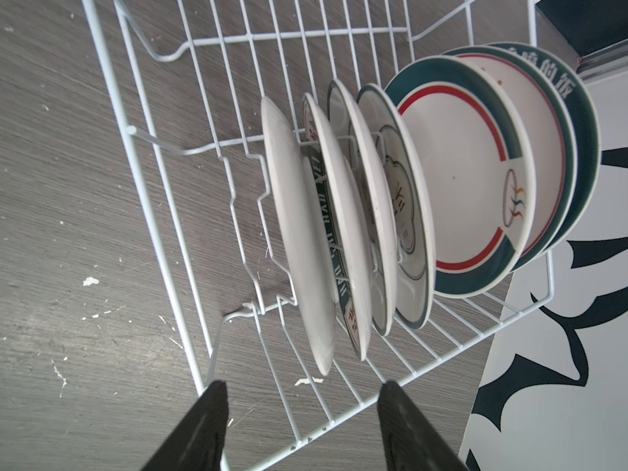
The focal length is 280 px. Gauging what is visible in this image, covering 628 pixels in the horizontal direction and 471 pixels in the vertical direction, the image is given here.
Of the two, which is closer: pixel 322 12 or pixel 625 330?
pixel 322 12

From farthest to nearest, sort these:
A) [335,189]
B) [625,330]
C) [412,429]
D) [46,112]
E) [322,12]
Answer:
1. [625,330]
2. [322,12]
3. [46,112]
4. [335,189]
5. [412,429]

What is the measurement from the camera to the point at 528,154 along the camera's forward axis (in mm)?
154

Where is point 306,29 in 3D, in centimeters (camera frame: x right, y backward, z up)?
(-0.8, -27.4, 19.0)

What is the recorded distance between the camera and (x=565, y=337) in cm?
41.2

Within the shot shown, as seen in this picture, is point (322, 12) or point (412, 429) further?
point (322, 12)

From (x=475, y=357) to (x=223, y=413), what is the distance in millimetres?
429

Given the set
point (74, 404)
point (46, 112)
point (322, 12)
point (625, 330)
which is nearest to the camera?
point (46, 112)

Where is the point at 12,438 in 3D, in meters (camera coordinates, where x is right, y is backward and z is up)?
(-0.247, -0.220, -0.155)

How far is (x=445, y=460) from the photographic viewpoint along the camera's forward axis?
0.063m

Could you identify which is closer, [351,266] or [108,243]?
[351,266]

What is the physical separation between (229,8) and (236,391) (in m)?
0.345

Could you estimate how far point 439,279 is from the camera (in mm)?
234

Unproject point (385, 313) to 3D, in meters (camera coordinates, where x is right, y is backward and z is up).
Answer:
(0.042, -0.166, -0.044)

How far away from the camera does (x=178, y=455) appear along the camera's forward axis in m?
0.066

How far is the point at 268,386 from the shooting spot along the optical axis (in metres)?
0.294

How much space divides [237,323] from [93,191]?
16.6 centimetres

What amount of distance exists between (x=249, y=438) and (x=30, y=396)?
194 mm

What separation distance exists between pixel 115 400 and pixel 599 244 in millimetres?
630

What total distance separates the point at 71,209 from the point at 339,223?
23.0cm

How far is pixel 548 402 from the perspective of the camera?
0.409 m

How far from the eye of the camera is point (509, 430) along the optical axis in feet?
1.437

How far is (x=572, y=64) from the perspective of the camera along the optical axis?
44.2cm
